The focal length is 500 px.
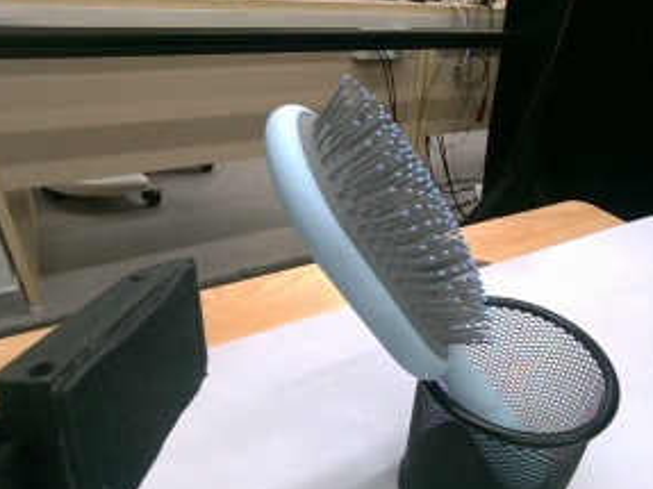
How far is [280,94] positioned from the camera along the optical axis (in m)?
1.391

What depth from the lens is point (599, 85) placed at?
132.9 cm

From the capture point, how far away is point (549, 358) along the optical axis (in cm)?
23.3

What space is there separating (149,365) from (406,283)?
3.87 inches

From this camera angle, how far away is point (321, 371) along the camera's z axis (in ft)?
1.105

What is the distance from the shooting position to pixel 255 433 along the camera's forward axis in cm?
29.5

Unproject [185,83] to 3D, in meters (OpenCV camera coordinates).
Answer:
(-0.345, -0.402, 1.275)

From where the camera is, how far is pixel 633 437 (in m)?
0.285

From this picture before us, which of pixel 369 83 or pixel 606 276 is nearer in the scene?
pixel 606 276

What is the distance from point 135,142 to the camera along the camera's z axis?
4.287 feet

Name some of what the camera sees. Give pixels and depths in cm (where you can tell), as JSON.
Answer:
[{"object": "hairbrush", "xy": [376, 239], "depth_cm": 15.2}, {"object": "cup", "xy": [510, 426]}]

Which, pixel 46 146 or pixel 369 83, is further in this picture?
pixel 369 83

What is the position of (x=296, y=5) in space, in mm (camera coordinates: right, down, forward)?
(-72, -615, 1285)

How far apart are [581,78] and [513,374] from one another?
4.349ft

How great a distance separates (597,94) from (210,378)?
1.421 meters

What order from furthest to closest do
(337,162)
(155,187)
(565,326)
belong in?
(155,187) > (565,326) > (337,162)

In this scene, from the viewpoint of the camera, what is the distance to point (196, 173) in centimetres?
212.1

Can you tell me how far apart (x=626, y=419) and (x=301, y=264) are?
1316 mm
